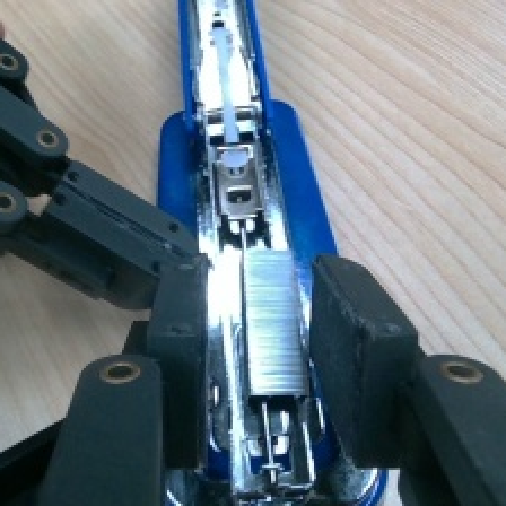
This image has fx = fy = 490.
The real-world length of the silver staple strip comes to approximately 3.0 centimetres.
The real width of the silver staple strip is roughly 1.0 centimetres.
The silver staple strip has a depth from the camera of 10.0 centimetres.
